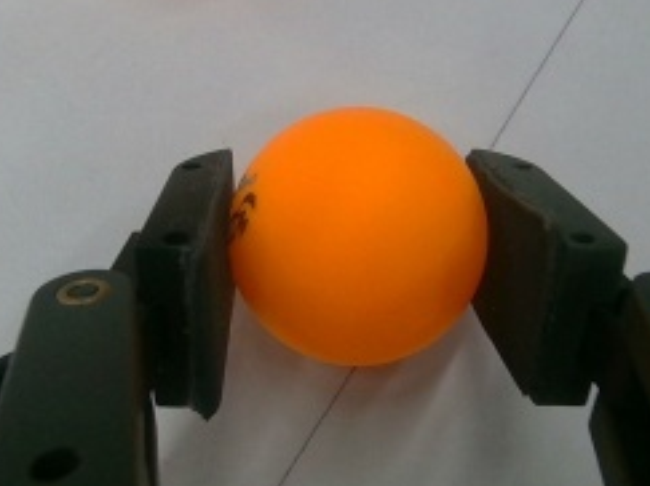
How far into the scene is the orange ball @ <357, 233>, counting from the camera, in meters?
0.07 m
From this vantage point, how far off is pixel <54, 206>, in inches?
4 in
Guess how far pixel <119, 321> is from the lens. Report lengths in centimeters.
7 cm
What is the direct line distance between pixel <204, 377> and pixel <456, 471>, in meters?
0.05 m
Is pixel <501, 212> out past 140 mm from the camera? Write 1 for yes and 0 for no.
0
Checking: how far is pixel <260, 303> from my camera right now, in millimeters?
82 mm
